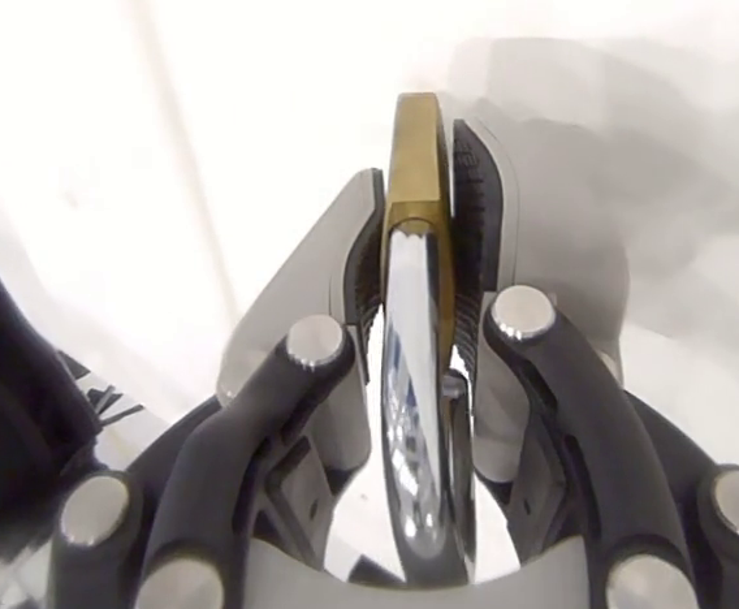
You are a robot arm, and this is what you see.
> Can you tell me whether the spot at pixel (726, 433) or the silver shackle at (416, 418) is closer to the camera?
silver shackle at (416, 418)
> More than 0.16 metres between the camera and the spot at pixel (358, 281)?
no
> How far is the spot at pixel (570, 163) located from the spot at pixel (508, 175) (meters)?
0.022
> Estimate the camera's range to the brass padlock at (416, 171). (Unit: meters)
0.099
